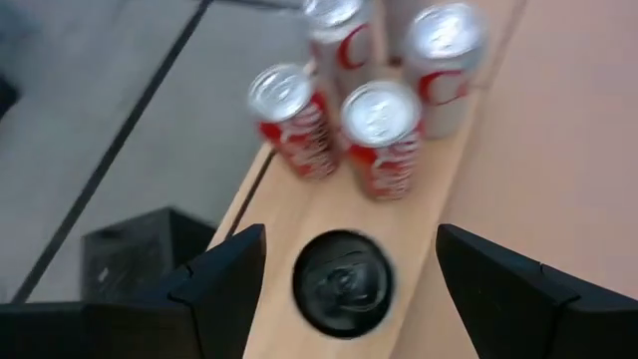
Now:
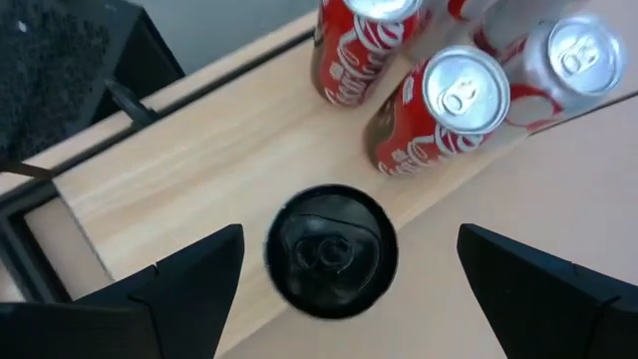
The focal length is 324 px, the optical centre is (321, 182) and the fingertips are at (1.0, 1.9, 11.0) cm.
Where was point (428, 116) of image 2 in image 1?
[364, 148]
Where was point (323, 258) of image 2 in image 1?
[337, 291]
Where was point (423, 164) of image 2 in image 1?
[400, 177]
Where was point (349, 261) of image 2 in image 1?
[355, 280]
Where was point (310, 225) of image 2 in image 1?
[318, 274]
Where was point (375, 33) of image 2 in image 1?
[300, 121]
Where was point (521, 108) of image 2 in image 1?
[436, 89]
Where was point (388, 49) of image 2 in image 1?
[317, 123]
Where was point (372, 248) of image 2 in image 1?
[367, 262]
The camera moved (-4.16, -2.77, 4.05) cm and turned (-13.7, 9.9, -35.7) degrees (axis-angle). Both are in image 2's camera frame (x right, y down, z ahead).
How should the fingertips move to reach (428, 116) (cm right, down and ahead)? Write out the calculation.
Match in image 1: (364, 148)
Lens distortion: small
Without the rotation = (364, 148) rotated by (13.7, -9.9, 35.7) degrees = (348, 88)
Shift in x = 348 - 428 = -80 px
Pixels from centre = 348 - 321 = 27 px
Depth = (focal length × move right - pixels from centre × move ahead) / shift = (324 × (-4.16) - 27 × 4.05) / (-80) = (-1347.84 - 109.35) / (-80) = -1457.19 / (-80) = 18.2 cm
Right of the camera = (x - centre x) × depth / focal length = (428 - 321) × 18.2 / 324 = 6.0 cm
Down from the camera = (y - centre y) × depth / focal length = (116 - 182) × 18.2 / 324 = -3.7 cm
From the fingertips = (right, down, depth) - fingertips = (6.0, -3.7, 18.2) - (1.0, 1.9, 11.0) = (5.0, -5.6, 7.2) cm
Between the fingers? no
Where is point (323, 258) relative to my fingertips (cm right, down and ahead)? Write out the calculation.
Match in image 1: (337, 291)
Lens distortion: small
Without the rotation = (337, 291) rotated by (13.7, -9.9, 35.7) degrees = (243, 188)
Shift in x = 243 - 323 = -80 px
Pixels from centre = 243 - 321 = -78 px
Depth = (focal length × move right - pixels from centre × move ahead) / shift = (324 × (-4.16) - (-78) × 4.05) / (-80) = (-1347.84 - (-315.9)) / (-80) = -1031.94 / (-80) = 12.9 cm
Right of the camera = (x - centre x) × depth / focal length = (323 - 321) × 12.9 / 324 = 0.1 cm
Down from the camera = (y - centre y) × depth / focal length = (258 - 182) × 12.9 / 324 = 3.0 cm
From the fingertips = (right, down, depth) - fingertips = (0.1, 3.0, 12.9) - (1.0, 1.9, 11.0) = (-0.9, 1.1, 1.9) cm
Between the fingers? maybe
